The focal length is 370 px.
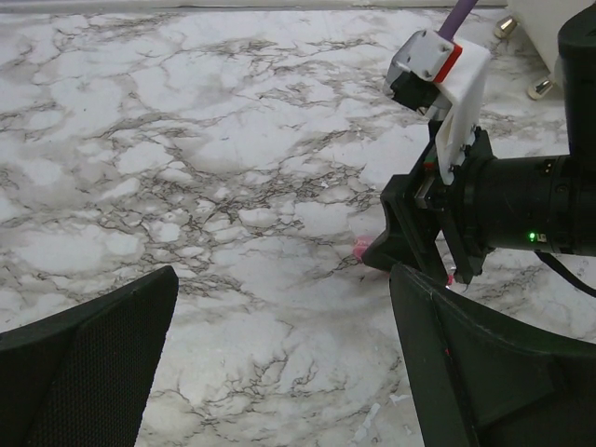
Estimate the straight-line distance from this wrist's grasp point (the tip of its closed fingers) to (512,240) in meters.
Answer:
0.146

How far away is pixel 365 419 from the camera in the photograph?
308 millimetres

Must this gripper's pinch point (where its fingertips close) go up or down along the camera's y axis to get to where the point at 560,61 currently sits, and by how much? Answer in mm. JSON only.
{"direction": "up", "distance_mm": 89}

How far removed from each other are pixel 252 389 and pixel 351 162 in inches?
10.29

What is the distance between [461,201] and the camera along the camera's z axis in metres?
0.219

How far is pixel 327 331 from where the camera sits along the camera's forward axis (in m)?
0.337

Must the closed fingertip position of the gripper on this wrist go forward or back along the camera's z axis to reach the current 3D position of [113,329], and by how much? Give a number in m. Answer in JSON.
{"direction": "back", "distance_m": 0.053}

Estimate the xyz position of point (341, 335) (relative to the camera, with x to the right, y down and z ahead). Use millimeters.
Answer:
(37, 99, 336)

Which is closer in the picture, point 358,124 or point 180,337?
point 180,337

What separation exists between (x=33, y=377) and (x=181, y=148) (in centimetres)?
37.2

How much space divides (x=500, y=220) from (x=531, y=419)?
16.9cm

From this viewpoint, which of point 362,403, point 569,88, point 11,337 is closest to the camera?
point 11,337

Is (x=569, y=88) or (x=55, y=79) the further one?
(x=55, y=79)

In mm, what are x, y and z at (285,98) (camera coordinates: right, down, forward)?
(-20, -163, 457)

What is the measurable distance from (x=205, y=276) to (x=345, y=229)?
0.488ft

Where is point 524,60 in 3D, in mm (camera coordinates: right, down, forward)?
(329, -247, 533)

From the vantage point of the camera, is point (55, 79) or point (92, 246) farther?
point (55, 79)

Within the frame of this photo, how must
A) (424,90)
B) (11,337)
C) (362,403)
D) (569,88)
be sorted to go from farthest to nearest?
1. (362,403)
2. (424,90)
3. (569,88)
4. (11,337)

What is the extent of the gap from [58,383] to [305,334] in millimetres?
273

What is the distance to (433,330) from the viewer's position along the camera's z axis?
105mm

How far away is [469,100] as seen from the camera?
0.635 ft

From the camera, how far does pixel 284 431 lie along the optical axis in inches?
11.74

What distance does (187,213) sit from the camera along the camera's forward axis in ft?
1.233

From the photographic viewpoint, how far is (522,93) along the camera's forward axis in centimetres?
50.2

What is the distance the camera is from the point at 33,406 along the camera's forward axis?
68 mm

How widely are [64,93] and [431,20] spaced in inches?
20.61

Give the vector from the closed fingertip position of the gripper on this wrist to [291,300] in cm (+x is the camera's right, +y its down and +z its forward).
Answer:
(-0.3, 5.0, 19.8)
